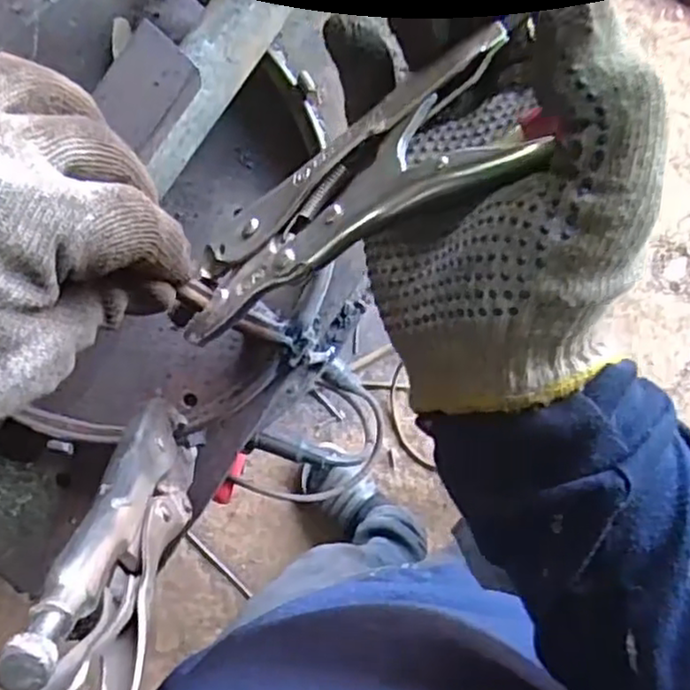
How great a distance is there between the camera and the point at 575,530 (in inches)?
8.56

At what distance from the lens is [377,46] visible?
0.261 metres

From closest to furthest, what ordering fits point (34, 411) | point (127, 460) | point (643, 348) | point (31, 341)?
point (31, 341)
point (127, 460)
point (34, 411)
point (643, 348)

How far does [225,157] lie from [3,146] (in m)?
0.169

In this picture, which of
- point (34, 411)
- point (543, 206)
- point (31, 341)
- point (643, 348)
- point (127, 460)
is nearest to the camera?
point (543, 206)

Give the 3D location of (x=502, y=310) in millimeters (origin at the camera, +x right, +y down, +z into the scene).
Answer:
(46, -10, 202)

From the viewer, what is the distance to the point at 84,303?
0.234 metres

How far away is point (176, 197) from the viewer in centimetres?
36.0

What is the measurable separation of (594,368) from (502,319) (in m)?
0.034

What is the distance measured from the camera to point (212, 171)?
14.22 inches

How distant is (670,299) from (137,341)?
3.472 feet

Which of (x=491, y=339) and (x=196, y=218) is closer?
(x=491, y=339)

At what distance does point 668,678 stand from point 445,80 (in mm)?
210

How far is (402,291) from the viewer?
0.236m

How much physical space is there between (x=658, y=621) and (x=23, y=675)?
0.175 m

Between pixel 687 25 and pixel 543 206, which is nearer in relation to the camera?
pixel 543 206

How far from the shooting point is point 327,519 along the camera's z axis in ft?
3.902

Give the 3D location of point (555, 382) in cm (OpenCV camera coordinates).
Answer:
(6.4, 1.1, 21.0)

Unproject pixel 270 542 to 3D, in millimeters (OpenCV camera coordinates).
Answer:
(-129, 341, 1197)

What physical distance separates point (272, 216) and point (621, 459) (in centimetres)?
15.6

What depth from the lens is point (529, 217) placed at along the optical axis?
0.636 feet

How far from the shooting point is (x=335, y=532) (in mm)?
1190

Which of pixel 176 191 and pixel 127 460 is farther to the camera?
pixel 176 191
